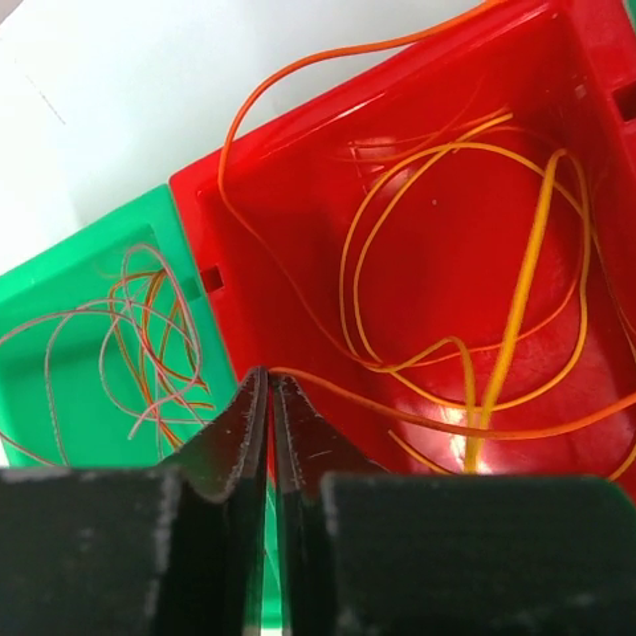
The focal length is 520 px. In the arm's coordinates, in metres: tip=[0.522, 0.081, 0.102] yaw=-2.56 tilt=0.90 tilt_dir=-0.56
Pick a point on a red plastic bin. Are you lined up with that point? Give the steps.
Red plastic bin: pixel (562, 62)
Where the gripper would land, going straight down: (342, 353)
Gap right in the image ≈ 0.071 m
Gap up in the image ≈ 0.080 m
Image right, in the arm's axes = (cos(yaw), sin(yaw)) = (cos(-2.56), sin(-2.56)) = (-0.836, -0.549)
Image up, in the arm's axes = (-sin(yaw), cos(yaw)) = (0.549, -0.836)
Move = gap right × image right + gap up × image up = 0.071 × (-0.836, -0.549) + 0.080 × (0.549, -0.836) = (-0.015, -0.106) m
Target = tip + move = (0.522, 0.081) + (-0.015, -0.106) = (0.507, -0.025) m
Distance to move = √((-0.015)² + (-0.106)²) = 0.107 m
Lined up (within 0.02 m)? 0.107 ≥ 0.02, so no
